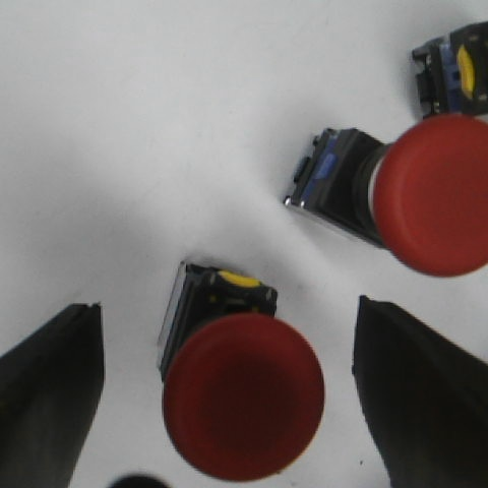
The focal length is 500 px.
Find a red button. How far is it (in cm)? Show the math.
Location: (244, 397)
Edge pixels: (164, 397), (323, 397)
Size in pixels = 323 - 164 = 159 px
Real size: about 3.8 cm
Depth = focal length * real size / size in pixels = 500 * 3.8 / 159 = 11.9 cm
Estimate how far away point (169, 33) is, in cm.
17.9
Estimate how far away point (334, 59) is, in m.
0.190
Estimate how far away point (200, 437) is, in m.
0.113
